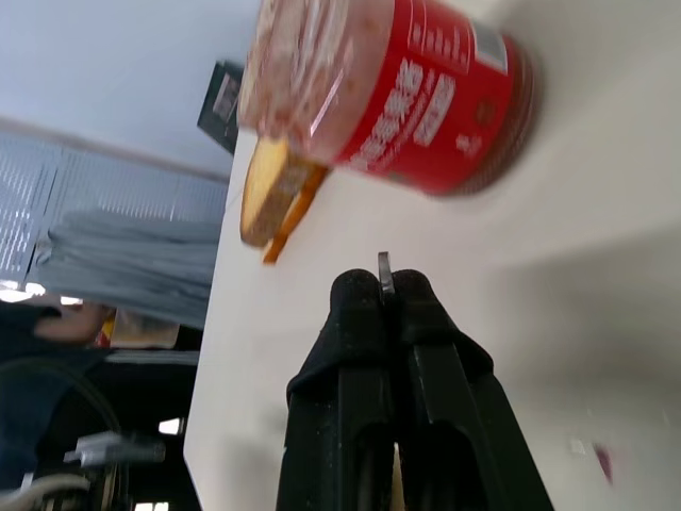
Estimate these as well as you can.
Prompt: Between the spot at pixel x=287, y=18 and the spot at pixel x=484, y=353, which is at greater depth? Tell me briefly.
Response: The spot at pixel x=287, y=18, by depth.

Prompt: Which is closer: the spot at pixel x=471, y=232, the spot at pixel x=624, y=235? Tell me briefly.
Response: Closer: the spot at pixel x=624, y=235

Prompt: Need the farther of the spot at pixel x=298, y=85 and the spot at pixel x=39, y=197 from the camera. Tell me briefly.
Response: The spot at pixel x=39, y=197, I'd say.

Prompt: Straight-line distance, the spot at pixel x=39, y=197 to the spot at pixel x=601, y=259? Tell me briefly.
Response: I get 156.0 centimetres.

Prompt: The spot at pixel x=601, y=259 — depth? Tell me briefly.
Response: It's 10.5 centimetres away.

